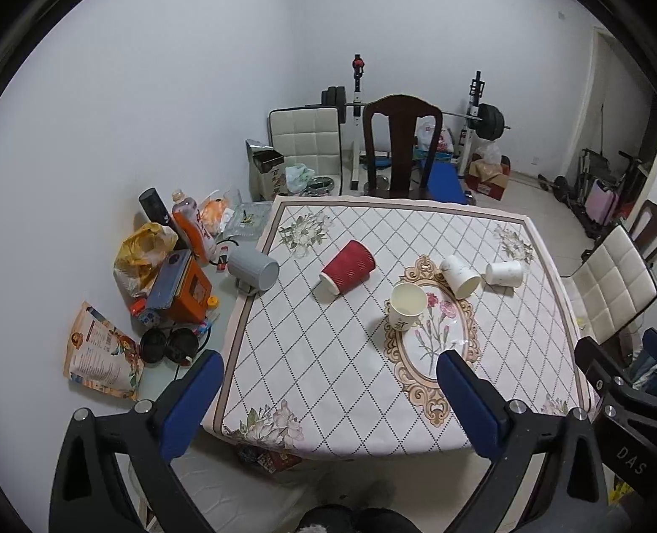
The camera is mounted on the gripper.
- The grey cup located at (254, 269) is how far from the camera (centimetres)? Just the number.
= 56.5
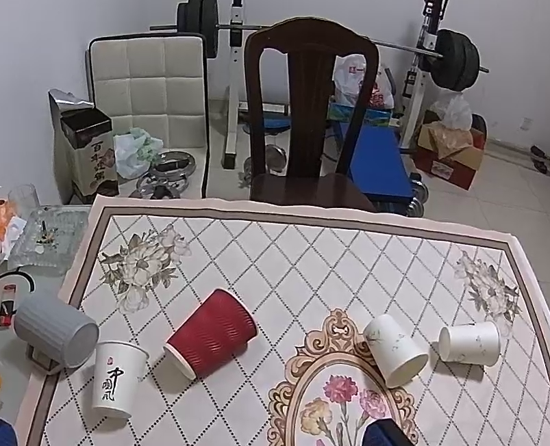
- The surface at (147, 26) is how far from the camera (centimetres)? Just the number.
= 214.3
